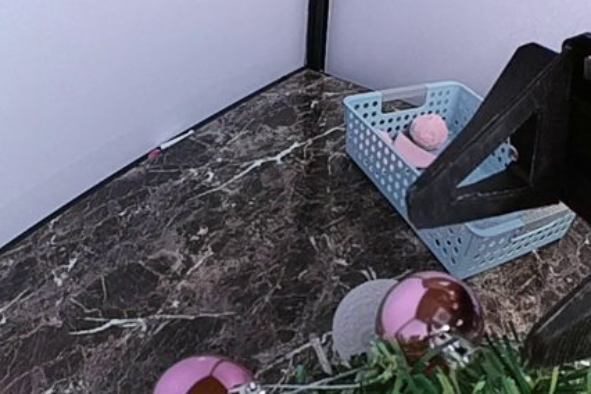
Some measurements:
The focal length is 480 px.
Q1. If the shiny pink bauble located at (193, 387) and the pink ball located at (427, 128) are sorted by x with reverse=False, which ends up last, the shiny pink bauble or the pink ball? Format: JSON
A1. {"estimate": "the pink ball"}

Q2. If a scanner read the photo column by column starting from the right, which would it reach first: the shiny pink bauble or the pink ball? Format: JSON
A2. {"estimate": "the pink ball"}

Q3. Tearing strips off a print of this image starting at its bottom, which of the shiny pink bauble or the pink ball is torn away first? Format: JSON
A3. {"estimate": "the shiny pink bauble"}

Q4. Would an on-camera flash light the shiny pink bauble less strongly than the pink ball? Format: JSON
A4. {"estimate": "no"}

